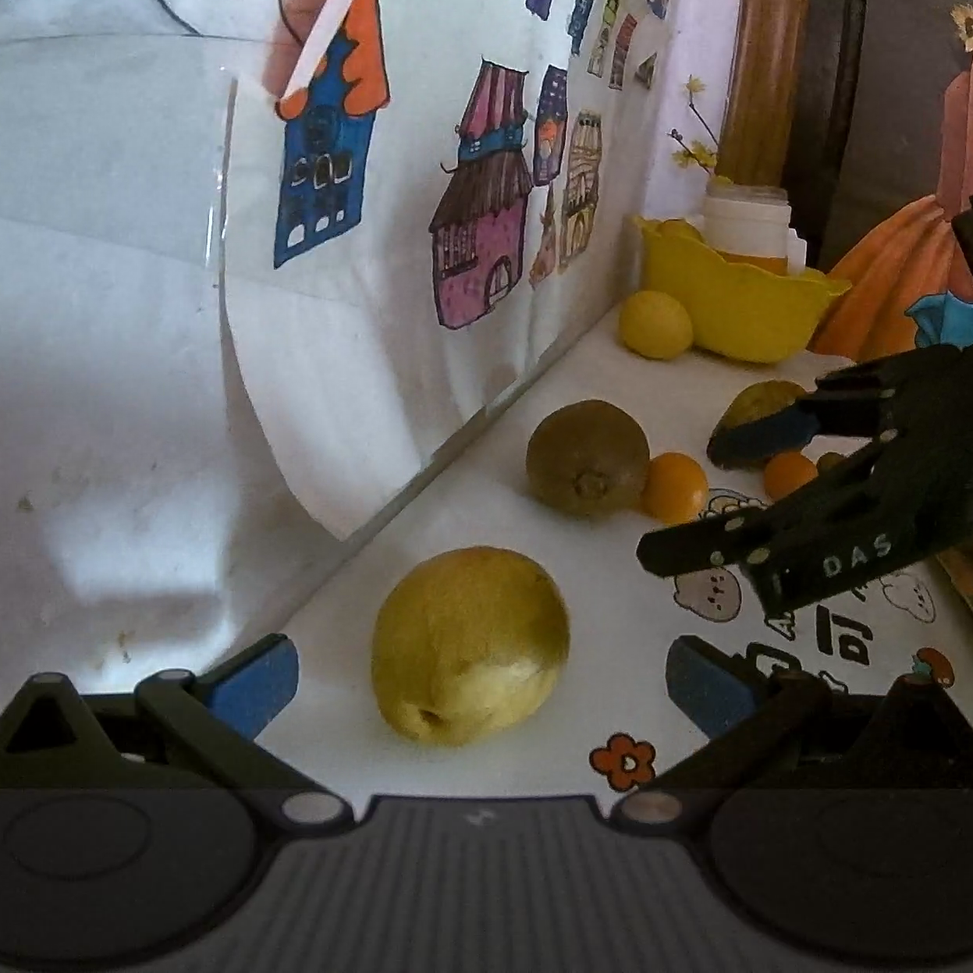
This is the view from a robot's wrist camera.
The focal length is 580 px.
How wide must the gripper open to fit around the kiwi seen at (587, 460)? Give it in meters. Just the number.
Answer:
0.056
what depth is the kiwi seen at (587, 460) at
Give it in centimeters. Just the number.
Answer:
24.1
